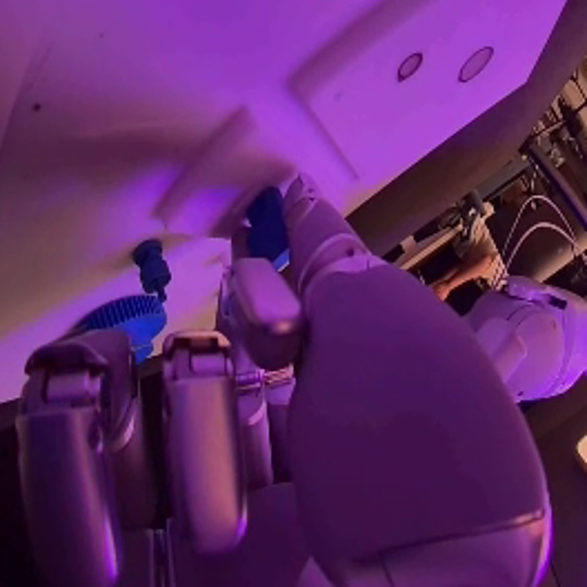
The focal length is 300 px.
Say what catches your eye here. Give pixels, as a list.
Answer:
- blue gear [123, 321]

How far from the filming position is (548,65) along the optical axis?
0.589 ft

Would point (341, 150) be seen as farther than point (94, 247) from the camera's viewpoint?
Yes

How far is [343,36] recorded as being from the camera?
8.4 centimetres

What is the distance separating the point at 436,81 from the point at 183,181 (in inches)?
4.60

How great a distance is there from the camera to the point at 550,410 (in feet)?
6.66

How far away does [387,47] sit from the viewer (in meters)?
0.09

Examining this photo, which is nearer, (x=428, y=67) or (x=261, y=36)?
(x=261, y=36)

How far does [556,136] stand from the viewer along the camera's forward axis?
557 mm

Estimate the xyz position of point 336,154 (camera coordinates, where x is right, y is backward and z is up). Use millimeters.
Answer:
(22, -147, 57)

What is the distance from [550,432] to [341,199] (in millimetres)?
2866

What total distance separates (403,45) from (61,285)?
0.15 m

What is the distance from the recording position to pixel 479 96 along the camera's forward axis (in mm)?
154

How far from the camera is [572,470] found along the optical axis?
1.40m

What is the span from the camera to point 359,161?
0.16 meters

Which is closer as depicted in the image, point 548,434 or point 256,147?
point 256,147

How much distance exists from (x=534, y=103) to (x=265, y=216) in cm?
34.6

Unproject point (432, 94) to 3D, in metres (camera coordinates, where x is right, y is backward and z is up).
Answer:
(0.068, -0.128, 0.081)
